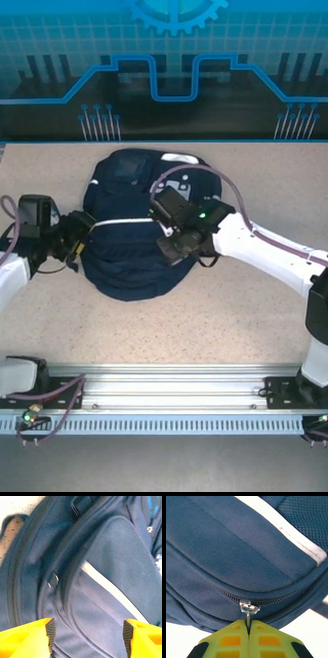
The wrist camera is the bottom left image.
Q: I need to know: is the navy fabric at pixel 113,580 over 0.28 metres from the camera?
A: no
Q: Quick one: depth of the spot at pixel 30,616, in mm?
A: Relative to the camera, the spot at pixel 30,616 sits at a depth of 165 millimetres.
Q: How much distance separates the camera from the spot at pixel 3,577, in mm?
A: The spot at pixel 3,577 appears at a camera distance of 156 millimetres.
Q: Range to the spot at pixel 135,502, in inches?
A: The spot at pixel 135,502 lies at roughly 7.3 inches from the camera.
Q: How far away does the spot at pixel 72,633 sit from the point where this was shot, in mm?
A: Along the camera's viewing axis, the spot at pixel 72,633 is 178 millimetres out.
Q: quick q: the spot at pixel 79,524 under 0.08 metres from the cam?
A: no
